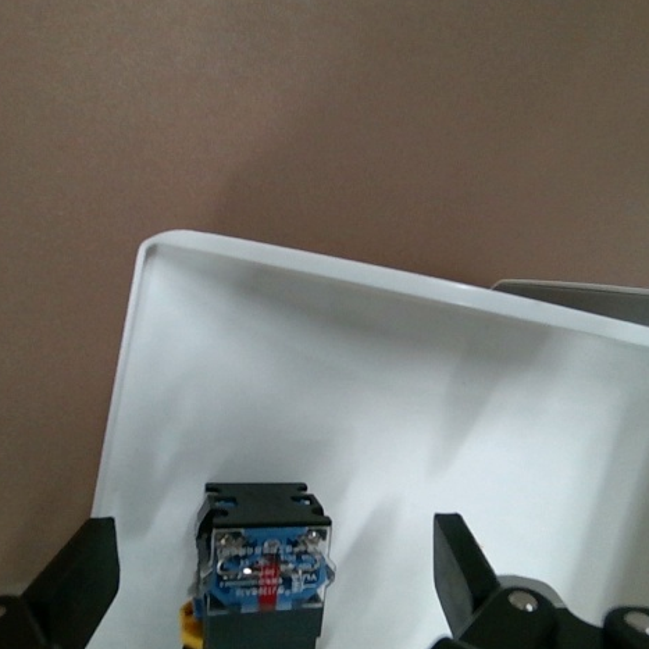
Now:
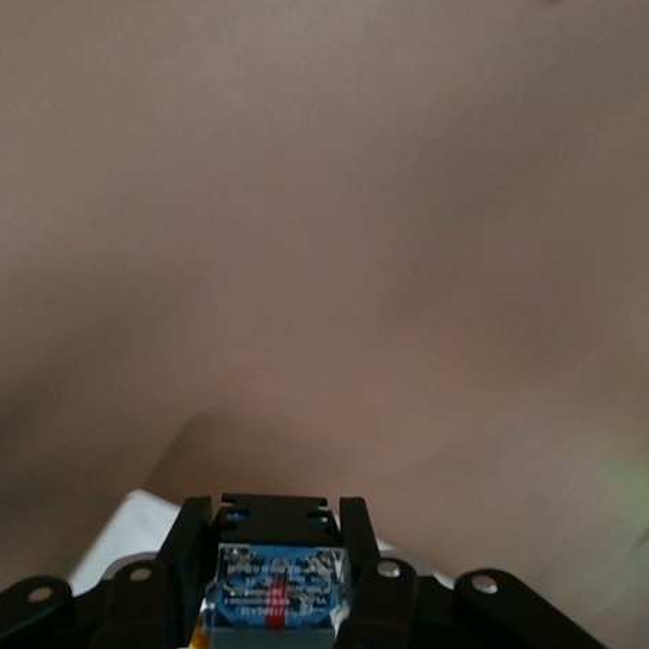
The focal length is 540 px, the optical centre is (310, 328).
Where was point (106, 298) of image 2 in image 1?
out of view
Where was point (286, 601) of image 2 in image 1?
moved
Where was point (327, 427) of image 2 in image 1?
[462, 133]
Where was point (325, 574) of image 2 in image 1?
moved
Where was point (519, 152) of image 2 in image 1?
out of view
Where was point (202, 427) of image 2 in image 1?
[253, 195]
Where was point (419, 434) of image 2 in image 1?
[610, 105]
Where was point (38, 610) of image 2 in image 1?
on the gripper
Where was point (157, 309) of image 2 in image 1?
out of view
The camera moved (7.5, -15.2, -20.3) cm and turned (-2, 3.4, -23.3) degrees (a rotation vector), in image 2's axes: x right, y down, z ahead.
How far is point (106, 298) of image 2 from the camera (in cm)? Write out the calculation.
In image 1: out of view, so can't triangulate
Estimated depth ≈ 38.5 cm
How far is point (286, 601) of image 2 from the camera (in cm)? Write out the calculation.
In image 1: it moved, so can't triangulate
Estimated depth ≈ 13.7 cm
